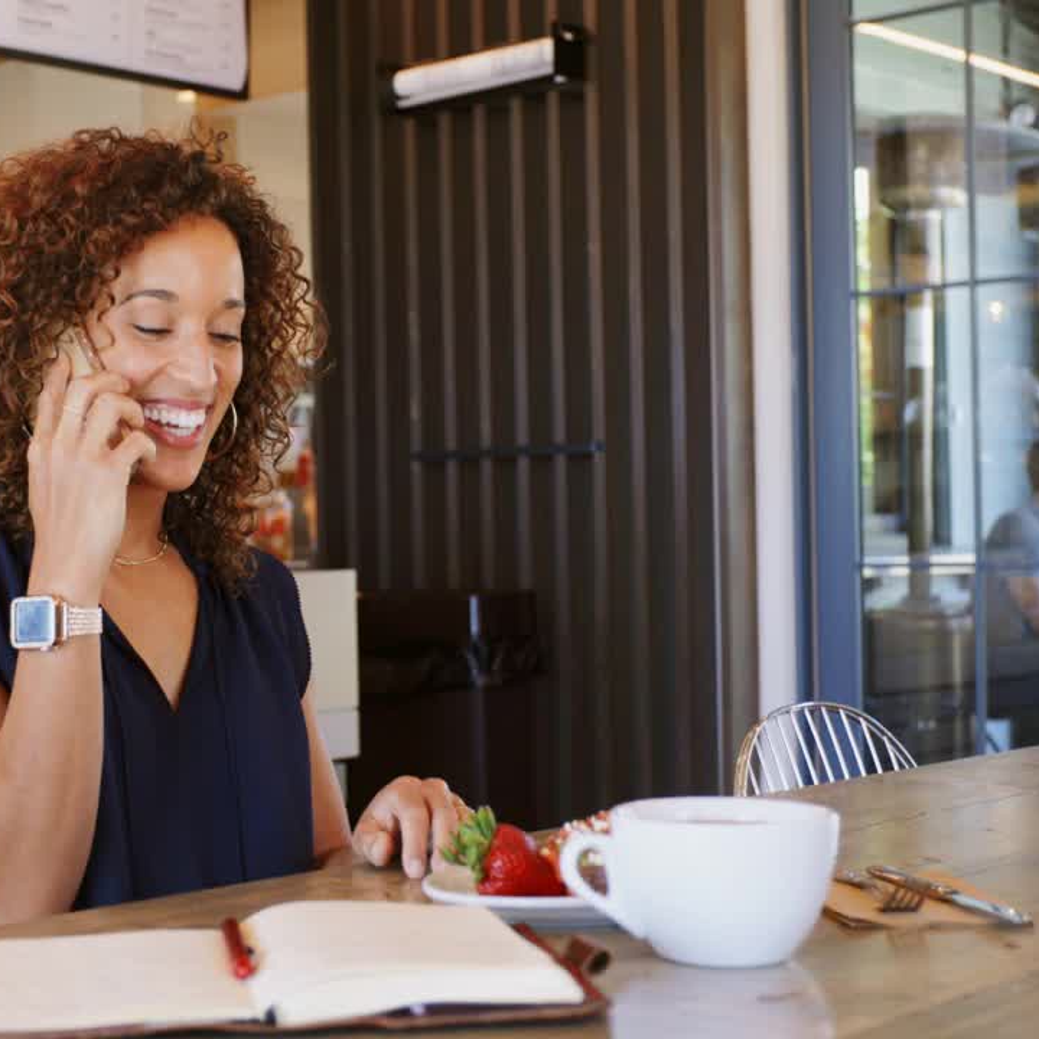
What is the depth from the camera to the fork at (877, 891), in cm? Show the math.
Edges: (846, 872), (914, 913)
Actual size across the line of sight ≈ 5.1 cm
Size in the image = sqrt((914 - 846)^2 + (913 - 872)^2) = 79 px
Focal length ≈ 1840 px
Depth = focal length * actual size / size in the image = 1840 * 5.1 / 79 = 118.8 cm
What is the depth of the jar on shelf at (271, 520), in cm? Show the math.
Edges: (280, 488), (278, 559)
Actual size across the line of sight ≈ 27.1 cm
Size in the image = sqrt((280 - 278)^2 + (559 - 488)^2) = 71 px
Depth = focal length * actual size / size in the image = 1840 * 27.1 / 71 = 702.3 cm
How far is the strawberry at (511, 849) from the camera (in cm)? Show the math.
Edges: (470, 812), (564, 895)
Actual size across the line of sight ≈ 8.2 cm
Size in the image = sqrt((564 - 470)^2 + (895 - 812)^2) = 125 px
Depth = focal length * actual size / size in the image = 1840 * 8.2 / 125 = 120.7 cm
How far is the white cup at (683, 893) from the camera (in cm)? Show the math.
Edges: (559, 874), (832, 884)
Actual size across the line of sight ≈ 14.5 cm
Size in the image = sqrt((832 - 559)^2 + (884 - 874)^2) = 273 px
Depth = focal length * actual size / size in the image = 1840 * 14.5 / 273 = 97.7 cm
